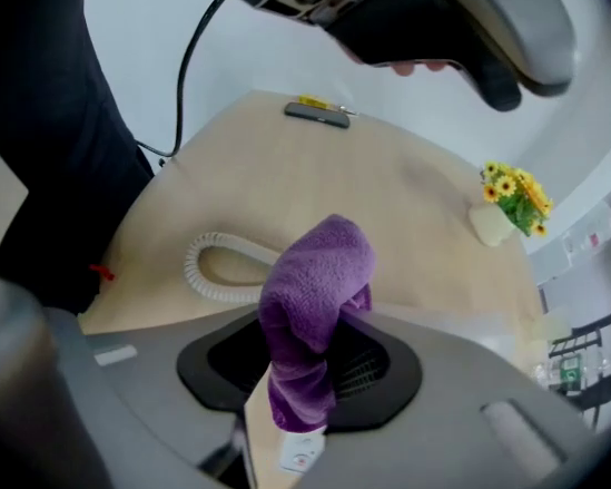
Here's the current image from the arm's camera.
(1) Say the depth of the spot at pixel (x=417, y=261).
Solution: About 217 millimeters.
(2) Estimate depth: the spot at pixel (x=414, y=143).
Solution: I'd estimate 412 millimeters.
(3) What's the 3D distance the cloth located at (x=313, y=311) to the spot at pixel (x=385, y=82)? (Use unknown if it's out of view.)
Solution: My estimate is 630 millimeters.
